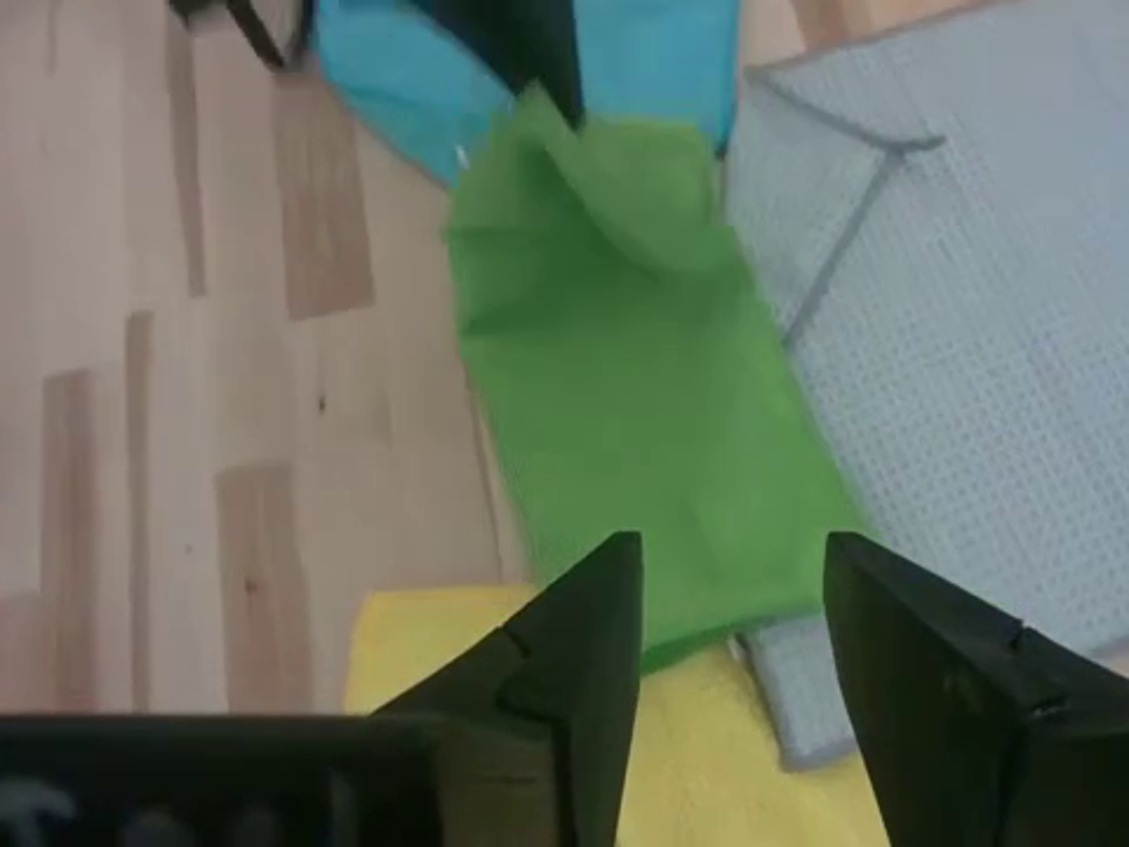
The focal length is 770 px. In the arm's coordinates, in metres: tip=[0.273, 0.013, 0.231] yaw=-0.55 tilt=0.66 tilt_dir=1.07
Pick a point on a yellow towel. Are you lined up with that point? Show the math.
Yellow towel: pixel (713, 796)
Going straight down, the gripper lands at: (706, 624)
Error right in the picture ≈ 0.003 m
Error up in the picture ≈ -0.068 m
Picture right, in the arm's axes = (cos(yaw), sin(yaw)) = (cos(-0.55), sin(-0.55)) = (0.853, -0.523)
Picture up, in the arm's axes = (-sin(yaw), cos(yaw)) = (0.523, 0.853)
Move = error right × picture right + error up × picture up = 0.003 × (0.853, -0.523) + (-0.068) × (0.523, 0.853) = (-0.033, -0.060) m
Goal = tip + move = (0.273, 0.013) + (-0.033, -0.060) = (0.240, -0.047) m
Length of the move = √((-0.033)² + (-0.060)²) = 0.068 m
Lined up (within 0.02 m)? 0.068 ≥ 0.02, so no
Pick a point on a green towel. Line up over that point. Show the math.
Green towel: pixel (655, 434)
Going straight down, the gripper lands at: (706, 624)
Error right in the picture ≈ -0.022 m
Error up in the picture ≈ 0.086 m
Picture right, in the arm's axes = (cos(yaw), sin(yaw)) = (cos(-0.55), sin(-0.55)) = (0.853, -0.523)
Picture up, in the arm's axes = (-sin(yaw), cos(yaw)) = (0.523, 0.853)
Move = error right × picture right + error up × picture up = -0.022 × (0.853, -0.523) + 0.086 × (0.523, 0.853) = (0.026, 0.085) m
Goal = tip + move = (0.273, 0.013) + (0.026, 0.085) = (0.299, 0.098) m
Length of the move = √(0.026² + 0.085²) = 0.089 m
Lined up before moving (within 0.02 m)? 0.089 ≥ 0.02, so no
